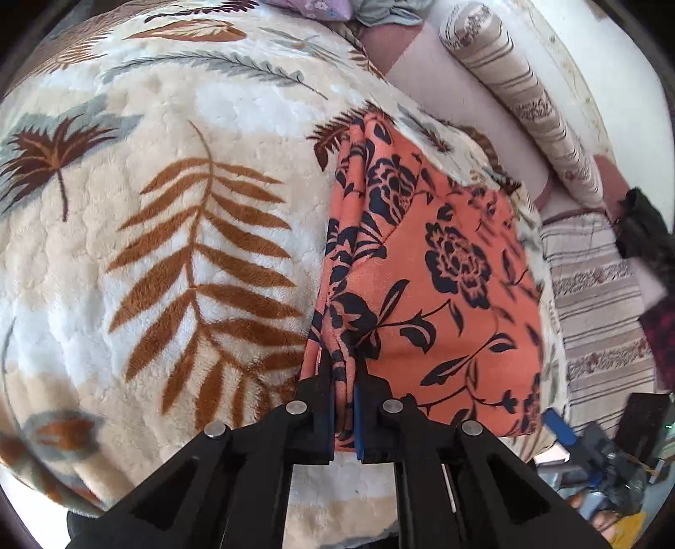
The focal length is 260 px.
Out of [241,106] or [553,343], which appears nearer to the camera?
[241,106]

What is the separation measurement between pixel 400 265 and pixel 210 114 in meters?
0.169

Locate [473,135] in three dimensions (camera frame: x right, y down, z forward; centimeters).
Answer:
(33.7, -37.8, 48.7)

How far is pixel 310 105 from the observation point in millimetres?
210

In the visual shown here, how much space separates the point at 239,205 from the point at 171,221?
40 mm

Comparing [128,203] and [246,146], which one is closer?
[128,203]

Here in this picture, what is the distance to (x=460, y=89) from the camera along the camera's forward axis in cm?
41.8

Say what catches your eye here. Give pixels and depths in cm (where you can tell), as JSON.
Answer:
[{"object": "orange garment", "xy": [435, 270], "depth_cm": 14.6}, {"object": "striped cushion", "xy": [599, 317]}]

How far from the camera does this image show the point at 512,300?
180 millimetres

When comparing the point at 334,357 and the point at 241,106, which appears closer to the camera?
the point at 334,357

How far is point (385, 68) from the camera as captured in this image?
0.406m

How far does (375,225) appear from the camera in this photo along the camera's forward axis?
138 millimetres

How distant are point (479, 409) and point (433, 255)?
100 mm

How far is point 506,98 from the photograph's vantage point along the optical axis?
15.23 inches

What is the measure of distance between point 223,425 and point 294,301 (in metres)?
0.075

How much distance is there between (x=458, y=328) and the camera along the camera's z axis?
5.50 inches

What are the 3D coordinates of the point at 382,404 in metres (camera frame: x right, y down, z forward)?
(0.015, 0.038, 0.078)

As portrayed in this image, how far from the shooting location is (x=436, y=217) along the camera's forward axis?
167 mm
